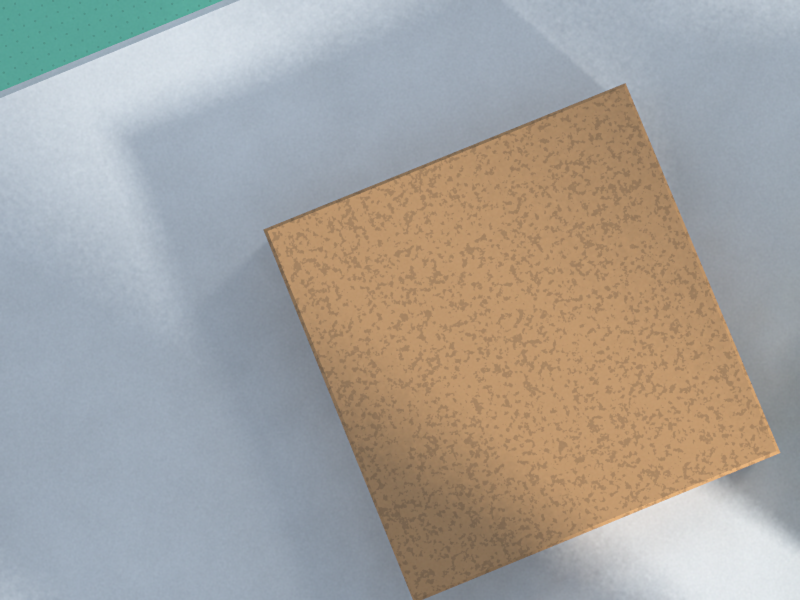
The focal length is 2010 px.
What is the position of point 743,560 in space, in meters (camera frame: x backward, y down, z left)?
(-0.471, 0.061, -0.081)

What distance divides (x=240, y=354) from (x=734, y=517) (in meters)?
0.123

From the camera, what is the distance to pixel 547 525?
17.71 inches

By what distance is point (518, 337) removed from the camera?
17.82 inches

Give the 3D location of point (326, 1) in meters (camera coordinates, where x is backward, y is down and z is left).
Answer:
(-0.480, -0.071, 0.018)

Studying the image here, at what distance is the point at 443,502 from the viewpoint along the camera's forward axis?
1.477 feet

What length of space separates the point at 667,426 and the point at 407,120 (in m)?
0.096

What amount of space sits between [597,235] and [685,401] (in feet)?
0.139

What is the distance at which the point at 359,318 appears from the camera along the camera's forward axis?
1.486 ft

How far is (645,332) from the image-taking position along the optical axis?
453mm

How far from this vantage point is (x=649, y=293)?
45.3cm

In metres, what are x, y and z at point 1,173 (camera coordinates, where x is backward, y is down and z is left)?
(-0.477, -0.030, 0.095)

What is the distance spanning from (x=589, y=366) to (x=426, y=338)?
1.47 inches

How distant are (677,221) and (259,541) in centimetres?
12.3

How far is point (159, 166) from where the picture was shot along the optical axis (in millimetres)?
477

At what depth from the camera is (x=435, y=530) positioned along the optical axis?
1.475 ft

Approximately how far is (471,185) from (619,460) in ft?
0.231

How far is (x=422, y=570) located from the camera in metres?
0.449
